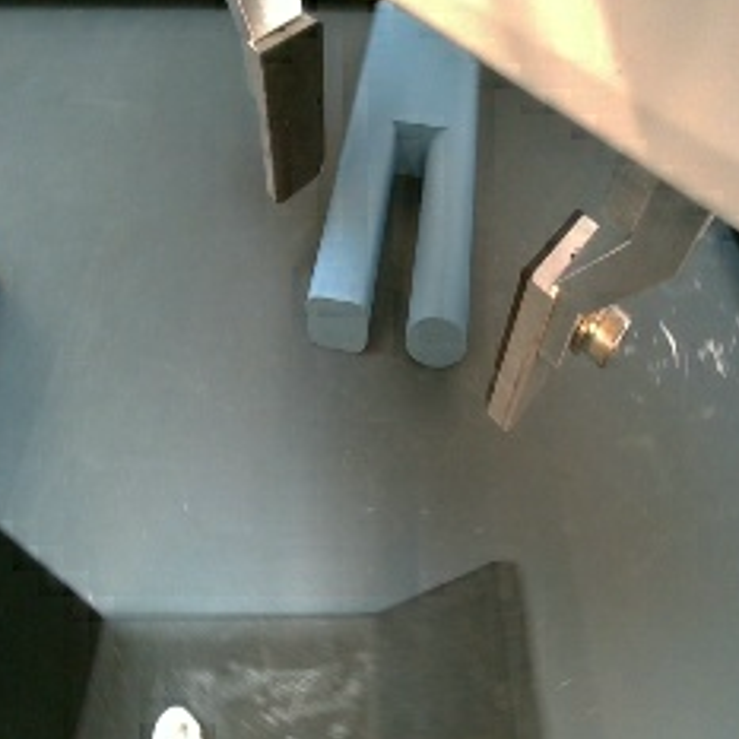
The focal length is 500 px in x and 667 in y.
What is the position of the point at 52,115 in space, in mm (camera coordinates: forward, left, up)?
(230, 150, 90)

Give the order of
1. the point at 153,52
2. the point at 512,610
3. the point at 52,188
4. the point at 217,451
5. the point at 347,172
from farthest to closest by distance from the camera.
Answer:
1. the point at 153,52
2. the point at 52,188
3. the point at 347,172
4. the point at 217,451
5. the point at 512,610

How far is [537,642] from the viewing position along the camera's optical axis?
133mm

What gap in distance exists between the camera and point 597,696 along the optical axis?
127 mm

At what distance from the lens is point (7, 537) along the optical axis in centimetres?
9.1

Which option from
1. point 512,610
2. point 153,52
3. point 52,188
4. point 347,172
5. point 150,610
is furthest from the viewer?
point 153,52

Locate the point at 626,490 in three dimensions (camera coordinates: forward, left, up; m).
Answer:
(0.153, -0.079, -0.028)

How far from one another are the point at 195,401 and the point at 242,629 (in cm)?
6.1

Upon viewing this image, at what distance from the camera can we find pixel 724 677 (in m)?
0.13

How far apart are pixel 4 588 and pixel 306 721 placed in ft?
0.22

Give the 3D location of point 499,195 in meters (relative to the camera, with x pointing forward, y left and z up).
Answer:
(0.211, -0.055, 0.055)

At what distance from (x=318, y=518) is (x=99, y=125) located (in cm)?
18.2

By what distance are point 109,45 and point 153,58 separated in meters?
0.03

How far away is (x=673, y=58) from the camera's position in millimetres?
59

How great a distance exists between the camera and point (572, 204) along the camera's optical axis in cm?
21.0

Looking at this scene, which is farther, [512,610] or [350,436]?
[350,436]

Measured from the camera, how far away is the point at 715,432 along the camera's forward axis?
162 millimetres

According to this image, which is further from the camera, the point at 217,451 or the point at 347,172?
the point at 347,172

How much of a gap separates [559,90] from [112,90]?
0.24m

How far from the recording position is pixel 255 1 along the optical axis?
0.459ft

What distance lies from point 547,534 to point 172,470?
0.11 meters

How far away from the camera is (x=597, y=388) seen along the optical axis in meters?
0.17

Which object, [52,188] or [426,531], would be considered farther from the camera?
[52,188]
